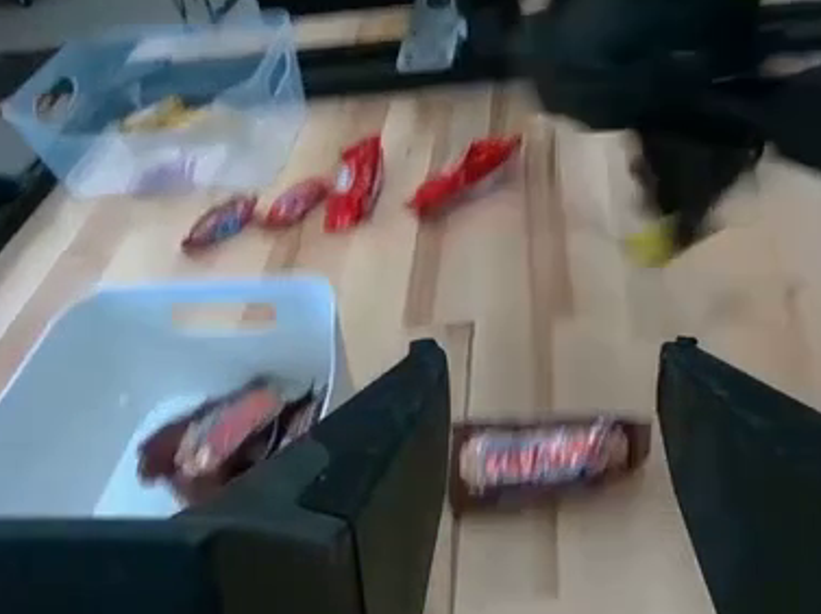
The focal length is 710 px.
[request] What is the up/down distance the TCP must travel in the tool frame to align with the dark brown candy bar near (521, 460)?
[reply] 13.6 cm down
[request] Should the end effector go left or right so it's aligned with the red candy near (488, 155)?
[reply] Left
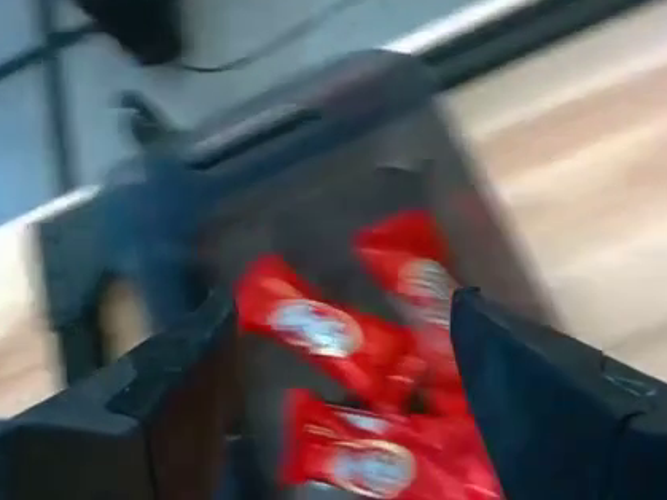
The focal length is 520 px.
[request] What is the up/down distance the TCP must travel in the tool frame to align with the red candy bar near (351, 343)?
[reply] 6.7 cm down
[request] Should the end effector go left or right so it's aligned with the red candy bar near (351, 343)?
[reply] Right
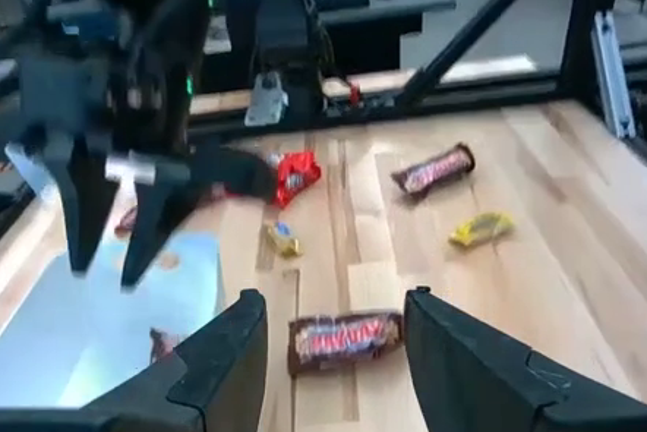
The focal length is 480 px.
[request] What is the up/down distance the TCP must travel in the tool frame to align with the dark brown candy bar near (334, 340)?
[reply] 13.6 cm down
